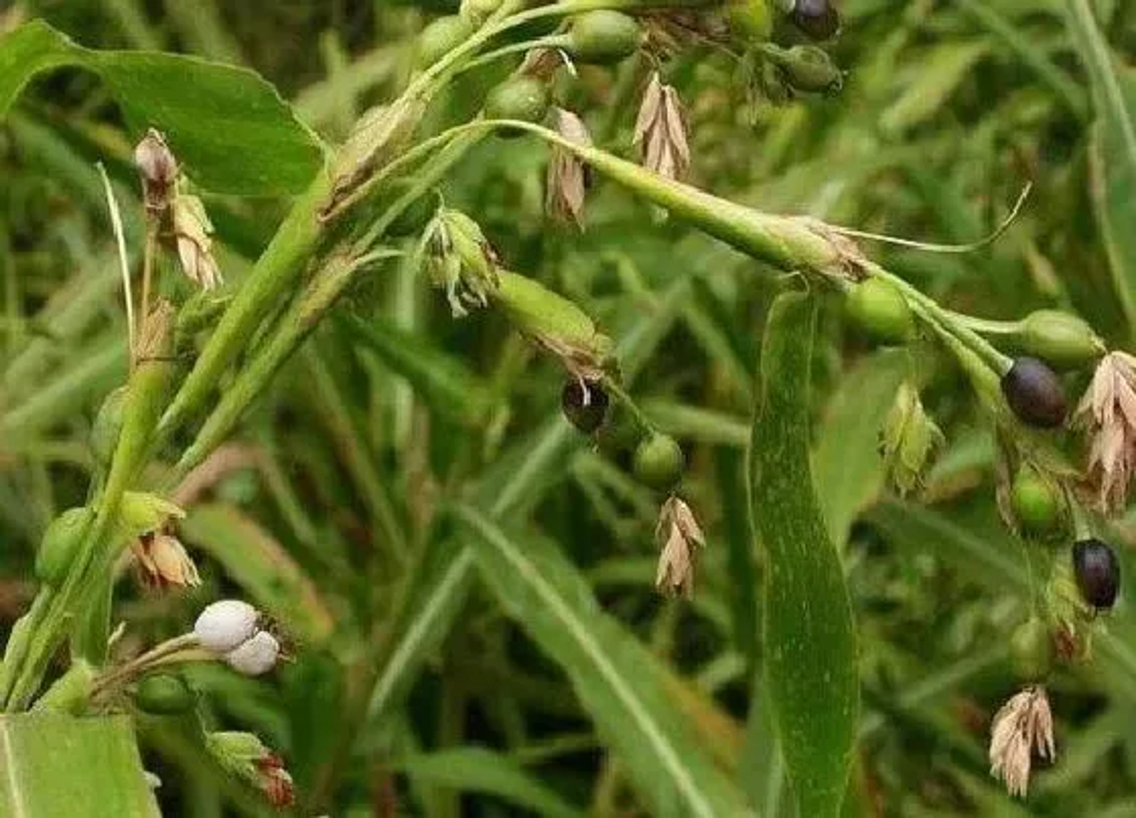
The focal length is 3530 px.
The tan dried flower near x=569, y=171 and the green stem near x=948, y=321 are 6 centimeters apart.
